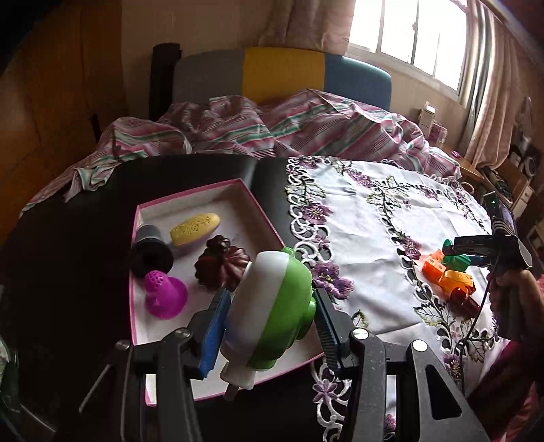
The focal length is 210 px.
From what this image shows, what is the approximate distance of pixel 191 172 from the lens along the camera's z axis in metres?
0.43

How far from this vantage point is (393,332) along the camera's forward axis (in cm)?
20.1

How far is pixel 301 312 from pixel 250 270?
33 millimetres

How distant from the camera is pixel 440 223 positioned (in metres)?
0.38

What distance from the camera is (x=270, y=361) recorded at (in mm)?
92

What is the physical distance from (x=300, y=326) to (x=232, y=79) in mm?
1045

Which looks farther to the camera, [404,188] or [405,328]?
[404,188]

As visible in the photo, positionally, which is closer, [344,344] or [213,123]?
[344,344]

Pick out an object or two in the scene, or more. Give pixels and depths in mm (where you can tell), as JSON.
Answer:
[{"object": "striped bedspread", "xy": [272, 125], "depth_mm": 668}, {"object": "pink box", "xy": [190, 197], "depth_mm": 329}, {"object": "window", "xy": [408, 34]}, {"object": "black spool", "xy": [151, 250], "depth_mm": 219}, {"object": "dark brown flower mould", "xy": [221, 263], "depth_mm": 216}, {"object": "magenta perforated cone", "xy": [165, 295], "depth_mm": 199}]

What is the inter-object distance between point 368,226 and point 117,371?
37.5cm

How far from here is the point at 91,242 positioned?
27.9 cm

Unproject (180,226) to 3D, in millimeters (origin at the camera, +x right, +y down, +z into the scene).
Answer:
(-122, -15, 268)

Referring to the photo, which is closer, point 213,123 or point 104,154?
point 104,154

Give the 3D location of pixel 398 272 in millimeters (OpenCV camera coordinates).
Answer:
(196, 53, 272)

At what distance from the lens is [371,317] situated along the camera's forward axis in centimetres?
21.6

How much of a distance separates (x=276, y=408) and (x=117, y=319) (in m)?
0.21

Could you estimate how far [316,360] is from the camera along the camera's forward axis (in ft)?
0.60

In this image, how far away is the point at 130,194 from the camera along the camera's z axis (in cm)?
37.8
